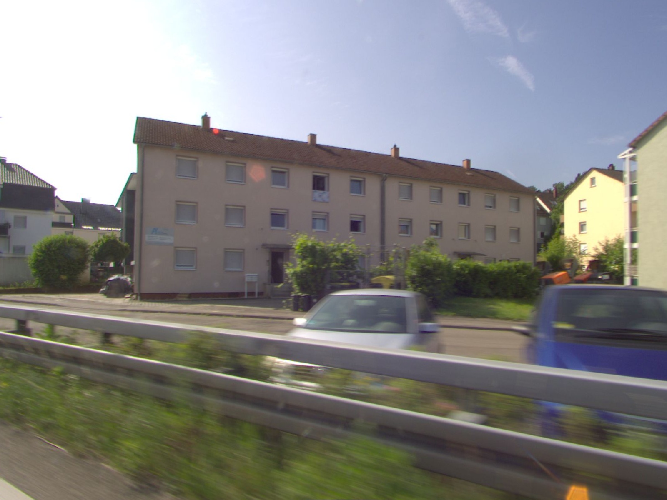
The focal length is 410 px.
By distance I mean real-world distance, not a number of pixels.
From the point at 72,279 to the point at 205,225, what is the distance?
14368 millimetres

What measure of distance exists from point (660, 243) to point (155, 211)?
89.7ft

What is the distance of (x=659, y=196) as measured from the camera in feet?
68.5

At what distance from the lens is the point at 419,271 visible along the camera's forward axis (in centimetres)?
1667

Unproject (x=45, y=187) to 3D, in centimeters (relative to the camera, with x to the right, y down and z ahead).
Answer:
(-3375, -701, 4886)

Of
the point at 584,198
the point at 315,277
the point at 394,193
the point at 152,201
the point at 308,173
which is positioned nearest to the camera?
the point at 315,277

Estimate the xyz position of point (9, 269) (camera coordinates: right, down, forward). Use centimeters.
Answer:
(-2480, 146, 3190)

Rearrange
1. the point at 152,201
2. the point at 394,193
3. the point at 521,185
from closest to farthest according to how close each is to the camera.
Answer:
the point at 152,201, the point at 394,193, the point at 521,185

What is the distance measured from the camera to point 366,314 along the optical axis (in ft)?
19.8

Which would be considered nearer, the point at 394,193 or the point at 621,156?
the point at 621,156

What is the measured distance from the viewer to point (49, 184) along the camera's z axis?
49.6 m

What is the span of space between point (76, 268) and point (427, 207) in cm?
2744

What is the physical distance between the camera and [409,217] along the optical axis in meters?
31.0

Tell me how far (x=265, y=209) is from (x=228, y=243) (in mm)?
3194

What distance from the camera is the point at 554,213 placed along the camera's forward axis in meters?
75.3

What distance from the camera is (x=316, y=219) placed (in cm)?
2841

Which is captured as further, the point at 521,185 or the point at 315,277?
the point at 521,185

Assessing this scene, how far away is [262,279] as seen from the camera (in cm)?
2621

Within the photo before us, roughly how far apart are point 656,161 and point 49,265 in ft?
128

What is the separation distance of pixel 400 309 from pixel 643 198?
22.6 m

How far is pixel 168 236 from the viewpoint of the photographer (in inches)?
947

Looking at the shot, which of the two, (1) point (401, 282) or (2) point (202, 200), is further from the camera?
(2) point (202, 200)

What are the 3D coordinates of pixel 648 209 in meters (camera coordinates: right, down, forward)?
(16.68, -2.08, 21.37)
